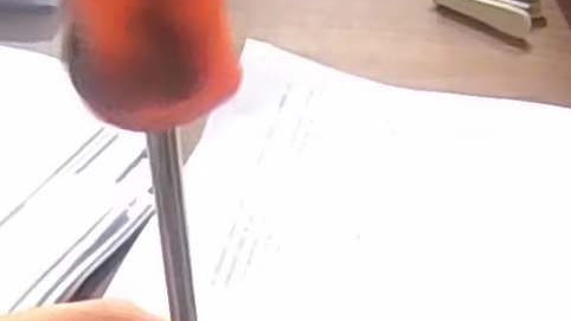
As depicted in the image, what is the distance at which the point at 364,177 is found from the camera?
541 millimetres

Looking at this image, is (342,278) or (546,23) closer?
(342,278)

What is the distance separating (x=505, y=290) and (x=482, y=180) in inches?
3.36

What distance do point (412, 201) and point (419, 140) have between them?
0.170 ft

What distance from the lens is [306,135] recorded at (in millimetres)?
555

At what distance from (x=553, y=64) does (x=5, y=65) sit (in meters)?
0.415

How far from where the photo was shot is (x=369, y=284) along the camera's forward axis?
0.492 m

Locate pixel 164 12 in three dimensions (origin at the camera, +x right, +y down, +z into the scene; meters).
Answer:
(-0.018, -0.022, 0.135)

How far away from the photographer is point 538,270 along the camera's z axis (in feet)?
1.606

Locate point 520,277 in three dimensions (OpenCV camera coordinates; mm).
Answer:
(135, 68, 490)

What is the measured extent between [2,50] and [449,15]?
1.154ft

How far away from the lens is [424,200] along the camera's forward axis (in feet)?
1.750

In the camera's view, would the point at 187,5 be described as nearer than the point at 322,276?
Yes

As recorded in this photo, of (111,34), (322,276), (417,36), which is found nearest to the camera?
(111,34)

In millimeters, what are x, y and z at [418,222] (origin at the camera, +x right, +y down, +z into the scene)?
(80, 37, 520)

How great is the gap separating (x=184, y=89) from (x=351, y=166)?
1.332ft

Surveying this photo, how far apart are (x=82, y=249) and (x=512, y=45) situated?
0.375m

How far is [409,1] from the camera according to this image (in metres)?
0.750

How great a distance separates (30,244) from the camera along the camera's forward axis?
53.0 centimetres

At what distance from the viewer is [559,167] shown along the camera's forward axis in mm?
548

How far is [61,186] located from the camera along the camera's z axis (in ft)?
1.905

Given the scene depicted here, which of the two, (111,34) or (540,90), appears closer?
(111,34)

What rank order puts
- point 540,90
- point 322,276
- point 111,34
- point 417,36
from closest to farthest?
point 111,34 < point 322,276 < point 540,90 < point 417,36
